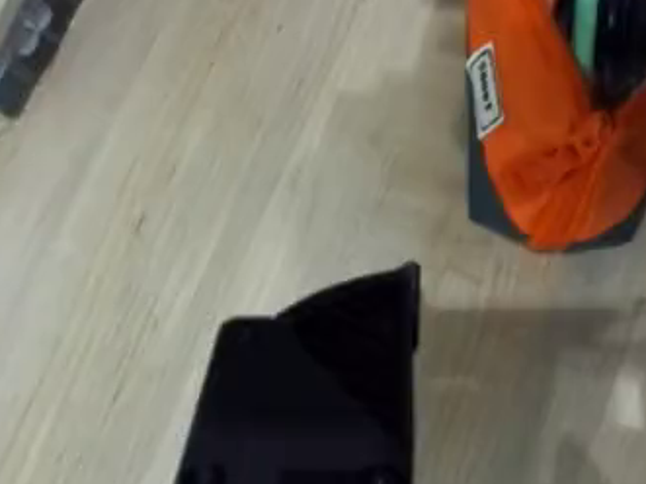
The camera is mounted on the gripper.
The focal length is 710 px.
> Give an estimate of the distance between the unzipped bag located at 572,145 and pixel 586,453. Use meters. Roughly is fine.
0.14 m
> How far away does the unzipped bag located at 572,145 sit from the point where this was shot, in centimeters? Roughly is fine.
25 cm
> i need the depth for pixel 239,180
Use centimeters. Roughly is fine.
36 cm
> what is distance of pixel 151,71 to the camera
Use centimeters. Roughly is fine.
38 cm
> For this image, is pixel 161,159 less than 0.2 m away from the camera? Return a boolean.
false
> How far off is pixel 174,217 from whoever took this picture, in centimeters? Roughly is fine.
36 cm
